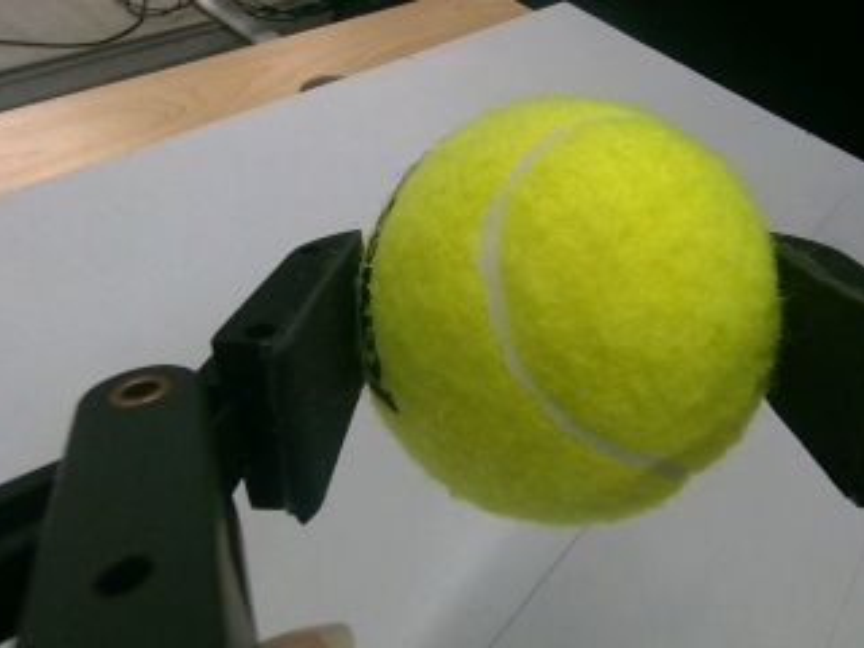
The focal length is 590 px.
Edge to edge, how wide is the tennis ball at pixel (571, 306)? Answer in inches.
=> 2.5 inches
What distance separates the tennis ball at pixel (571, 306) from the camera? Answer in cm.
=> 7.8 centimetres
